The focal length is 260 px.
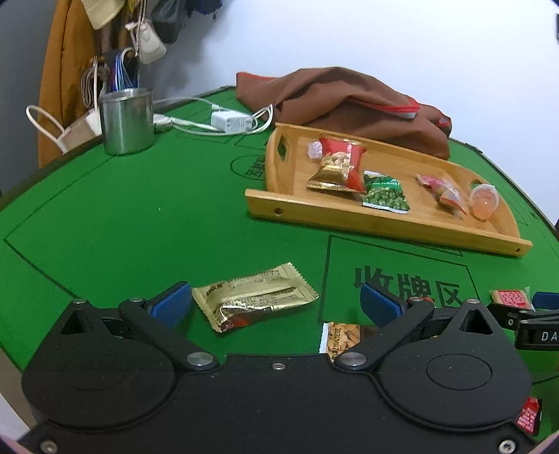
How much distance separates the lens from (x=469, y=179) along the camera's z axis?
36.6cm

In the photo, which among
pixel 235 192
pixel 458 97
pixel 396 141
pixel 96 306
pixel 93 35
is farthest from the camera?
pixel 458 97

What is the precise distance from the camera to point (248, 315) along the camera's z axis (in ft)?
0.489

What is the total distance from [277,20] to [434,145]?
694 mm

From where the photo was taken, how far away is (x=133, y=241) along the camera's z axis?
0.199 meters

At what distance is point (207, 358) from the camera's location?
59 millimetres

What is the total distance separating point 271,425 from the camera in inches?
1.54

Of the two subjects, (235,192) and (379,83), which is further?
(379,83)

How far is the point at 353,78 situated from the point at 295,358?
1.647 feet

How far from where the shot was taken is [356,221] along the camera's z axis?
0.231 meters

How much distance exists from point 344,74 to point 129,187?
41.5 centimetres

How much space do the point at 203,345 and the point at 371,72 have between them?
0.918 metres

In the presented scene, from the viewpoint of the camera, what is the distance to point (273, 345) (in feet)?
0.473

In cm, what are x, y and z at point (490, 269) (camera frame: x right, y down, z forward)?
(24.2, 5.6, 22.0)

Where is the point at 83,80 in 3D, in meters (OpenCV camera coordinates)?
(-0.605, -0.437, 0.551)

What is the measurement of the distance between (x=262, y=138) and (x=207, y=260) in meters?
0.294

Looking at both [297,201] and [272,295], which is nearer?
[272,295]

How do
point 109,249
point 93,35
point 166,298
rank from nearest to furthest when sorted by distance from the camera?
point 166,298 → point 109,249 → point 93,35

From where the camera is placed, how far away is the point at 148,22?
0.478 meters

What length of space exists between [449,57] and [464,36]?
0.397 feet

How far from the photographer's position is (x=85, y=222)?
8.17 inches

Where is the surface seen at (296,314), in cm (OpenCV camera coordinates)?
(1.2, 6.2, 16.5)

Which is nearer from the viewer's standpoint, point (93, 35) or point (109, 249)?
point (109, 249)
